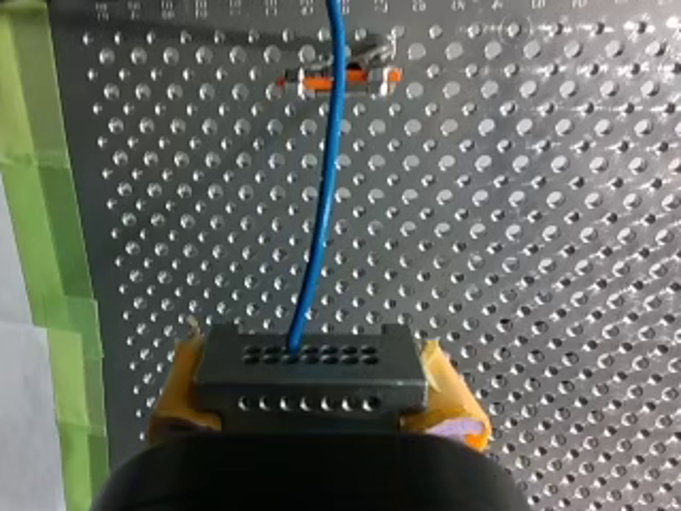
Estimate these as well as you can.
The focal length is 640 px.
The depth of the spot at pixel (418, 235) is 39 centimetres.
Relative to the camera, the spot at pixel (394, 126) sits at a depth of 37 centimetres.
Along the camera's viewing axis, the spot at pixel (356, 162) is 38 centimetres out.
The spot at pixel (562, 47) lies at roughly 34 centimetres from the camera.
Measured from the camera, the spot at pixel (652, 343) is 39 centimetres away.
